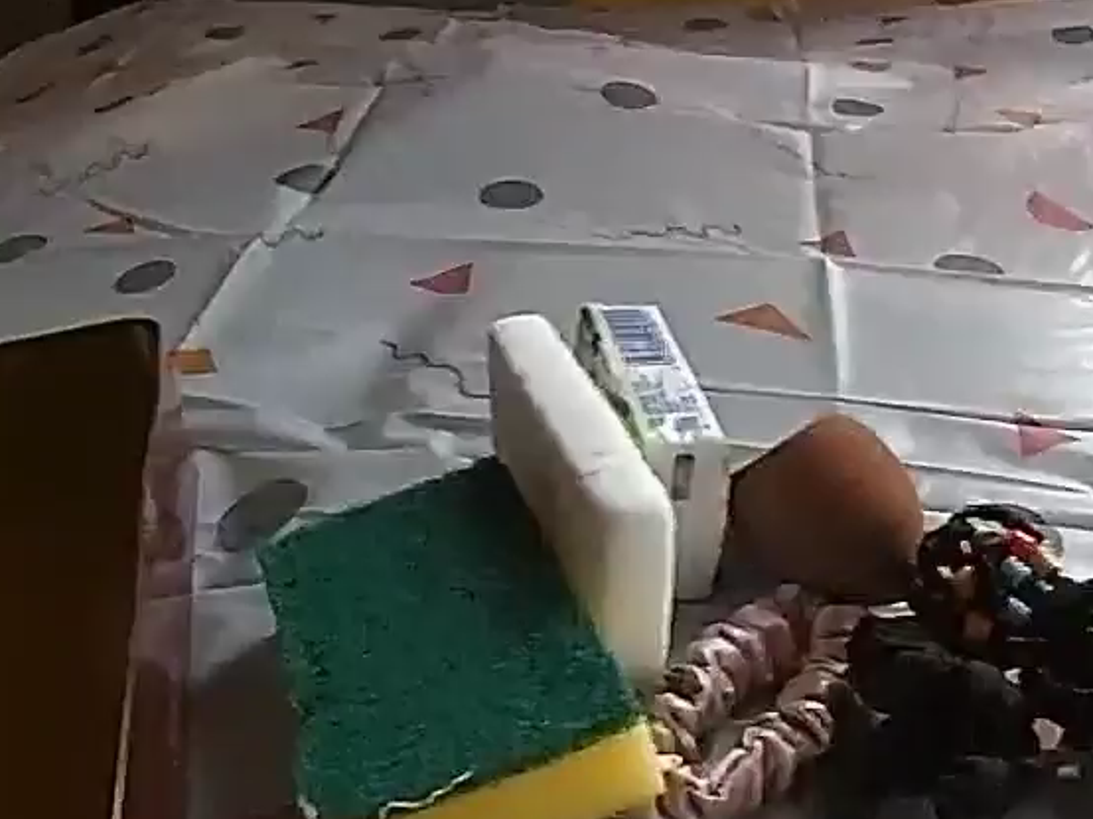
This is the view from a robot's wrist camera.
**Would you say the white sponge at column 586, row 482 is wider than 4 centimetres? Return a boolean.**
False

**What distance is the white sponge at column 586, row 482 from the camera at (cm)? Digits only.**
27.3

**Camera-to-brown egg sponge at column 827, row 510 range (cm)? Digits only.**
30.8

